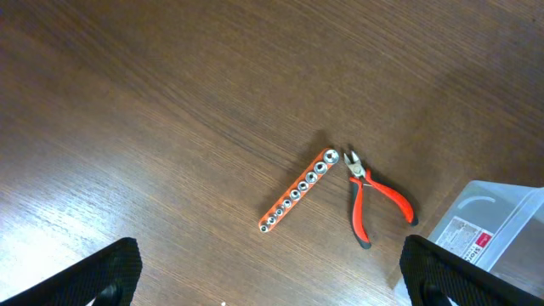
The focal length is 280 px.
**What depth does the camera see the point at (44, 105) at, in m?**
Approximately 0.331 m.

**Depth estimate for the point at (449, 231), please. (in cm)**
Approximately 27.8 cm.

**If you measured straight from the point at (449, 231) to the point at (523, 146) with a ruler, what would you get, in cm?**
Approximately 13.2 cm.

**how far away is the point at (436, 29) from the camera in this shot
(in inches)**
Approximately 11.8 in.

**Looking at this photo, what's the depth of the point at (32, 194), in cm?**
Approximately 33.9 cm.

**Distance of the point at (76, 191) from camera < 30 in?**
Yes.

